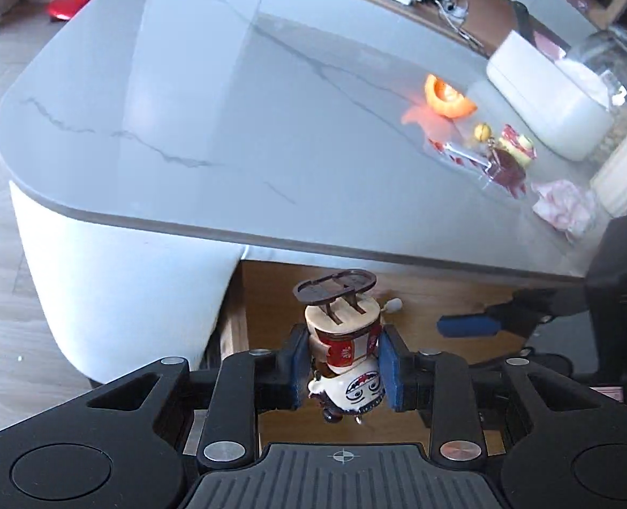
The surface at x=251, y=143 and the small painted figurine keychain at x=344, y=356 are 149 mm apart.
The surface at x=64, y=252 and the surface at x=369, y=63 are 347 mm apart.
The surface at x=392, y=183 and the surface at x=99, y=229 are 180 mm apart.
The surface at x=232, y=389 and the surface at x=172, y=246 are 111 mm apart.
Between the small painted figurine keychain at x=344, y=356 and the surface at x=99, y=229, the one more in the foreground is the small painted figurine keychain at x=344, y=356.
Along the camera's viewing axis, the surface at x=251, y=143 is 225 mm out.
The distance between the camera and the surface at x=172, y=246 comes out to 178 mm.
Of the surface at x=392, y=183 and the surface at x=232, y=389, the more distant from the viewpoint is the surface at x=392, y=183.
